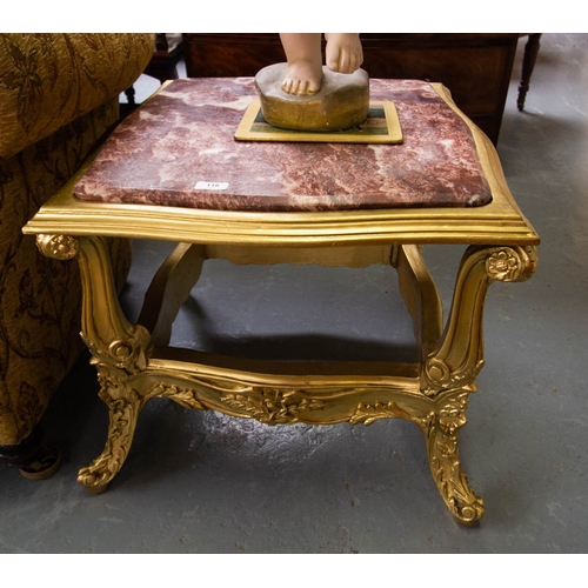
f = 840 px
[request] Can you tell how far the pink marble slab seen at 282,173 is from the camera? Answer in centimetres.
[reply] ~99.3 centimetres
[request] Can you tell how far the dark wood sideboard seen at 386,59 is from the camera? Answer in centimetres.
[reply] ~191.7 centimetres
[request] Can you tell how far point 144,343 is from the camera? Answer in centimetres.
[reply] ~110.8 centimetres
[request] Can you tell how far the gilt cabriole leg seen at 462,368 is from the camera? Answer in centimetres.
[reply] ~106.1 centimetres
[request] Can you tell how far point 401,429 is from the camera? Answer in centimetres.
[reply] ~130.5 centimetres
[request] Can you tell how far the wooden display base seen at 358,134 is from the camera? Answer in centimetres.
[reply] ~106.9 centimetres
